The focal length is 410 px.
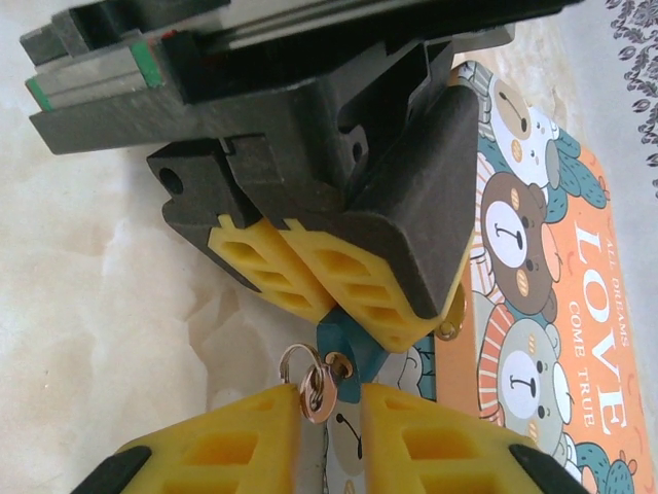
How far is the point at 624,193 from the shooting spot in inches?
17.24

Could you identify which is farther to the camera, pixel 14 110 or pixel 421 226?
pixel 14 110

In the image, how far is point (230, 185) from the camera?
7.5 centimetres

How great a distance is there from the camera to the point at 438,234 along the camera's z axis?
0.078 metres

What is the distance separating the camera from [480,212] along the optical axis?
12.7cm

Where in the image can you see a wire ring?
[290, 360]

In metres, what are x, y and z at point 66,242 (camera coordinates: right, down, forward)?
(-0.079, -0.003, 0.120)

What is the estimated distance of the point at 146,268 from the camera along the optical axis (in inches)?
5.21

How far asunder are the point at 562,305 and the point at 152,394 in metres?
0.148

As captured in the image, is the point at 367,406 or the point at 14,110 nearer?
the point at 367,406

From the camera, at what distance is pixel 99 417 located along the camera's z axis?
0.383 ft

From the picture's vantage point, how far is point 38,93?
76 millimetres

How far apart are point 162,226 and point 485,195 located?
4.28 inches

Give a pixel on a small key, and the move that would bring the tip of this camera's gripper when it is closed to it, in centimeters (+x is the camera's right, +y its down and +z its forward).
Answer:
(317,391), offset (-0.3, -0.3, 0.0)

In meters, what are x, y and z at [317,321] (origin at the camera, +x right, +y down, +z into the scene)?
(-0.004, 0.021, 0.119)

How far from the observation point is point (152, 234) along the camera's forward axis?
0.136 m

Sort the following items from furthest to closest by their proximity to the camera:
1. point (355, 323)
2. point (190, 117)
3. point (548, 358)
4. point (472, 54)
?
point (472, 54)
point (548, 358)
point (355, 323)
point (190, 117)

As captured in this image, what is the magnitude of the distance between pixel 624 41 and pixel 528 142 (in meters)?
0.403

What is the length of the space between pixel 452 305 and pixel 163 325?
0.092m
